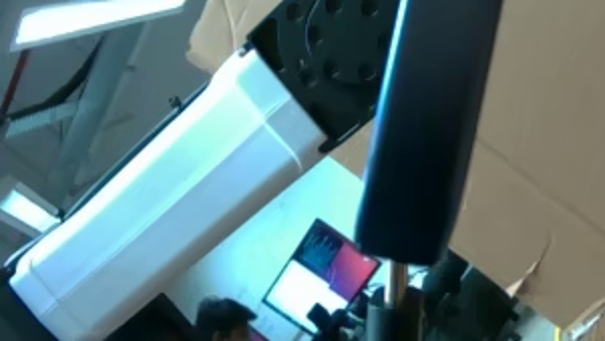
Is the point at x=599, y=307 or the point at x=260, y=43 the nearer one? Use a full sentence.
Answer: Of the point at x=599, y=307 and the point at x=260, y=43, the shallower in depth is the point at x=260, y=43.
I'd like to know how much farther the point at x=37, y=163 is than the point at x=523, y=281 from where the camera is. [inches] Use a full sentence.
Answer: Behind the point at x=523, y=281, at a greater camera distance, sits the point at x=37, y=163, by 167.0 in.
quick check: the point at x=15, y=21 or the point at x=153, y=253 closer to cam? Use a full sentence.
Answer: Of the point at x=153, y=253 and the point at x=15, y=21, the one nearer the lens is the point at x=153, y=253.
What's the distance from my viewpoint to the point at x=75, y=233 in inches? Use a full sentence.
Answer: In camera coordinates, the point at x=75, y=233 has a depth of 13.3 in.
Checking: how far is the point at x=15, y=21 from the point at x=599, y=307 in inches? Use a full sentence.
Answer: The straight-line distance between the point at x=15, y=21 and the point at x=599, y=307 is 129.2 in.
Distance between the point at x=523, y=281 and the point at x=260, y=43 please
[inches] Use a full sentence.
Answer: Taking depth into account, the point at x=523, y=281 and the point at x=260, y=43 are 29.2 in apart.
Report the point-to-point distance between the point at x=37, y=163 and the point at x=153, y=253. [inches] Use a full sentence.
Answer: The distance separating the point at x=37, y=163 and the point at x=153, y=253 is roughly 203.2 in.
